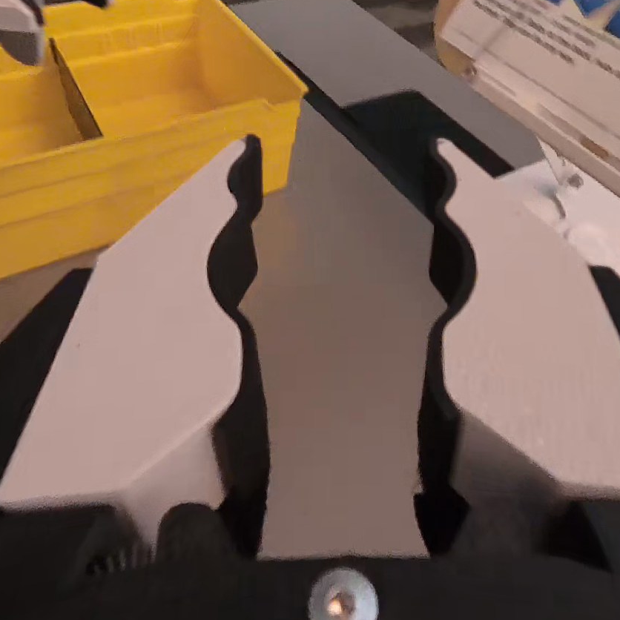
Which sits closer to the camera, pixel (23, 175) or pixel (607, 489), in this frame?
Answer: In this photo, of pixel (23, 175) and pixel (607, 489), the one closer to the camera is pixel (607, 489).
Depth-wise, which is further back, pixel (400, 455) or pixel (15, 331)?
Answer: When pixel (400, 455) and pixel (15, 331) are compared by camera distance, the farther is pixel (400, 455).
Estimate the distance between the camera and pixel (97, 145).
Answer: The camera depth at pixel (97, 145) is 0.373 m.
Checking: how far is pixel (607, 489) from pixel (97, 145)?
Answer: The real-world distance between pixel (607, 489) and pixel (97, 145) is approximately 0.369 m.
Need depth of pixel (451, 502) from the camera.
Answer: From the look of it, pixel (451, 502) is 0.344 m from the camera.
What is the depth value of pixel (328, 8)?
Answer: From the viewpoint of this photo, pixel (328, 8) is 0.734 m away.
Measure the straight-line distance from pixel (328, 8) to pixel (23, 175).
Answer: The vector from pixel (328, 8) to pixel (23, 175) has a length of 0.526 m.
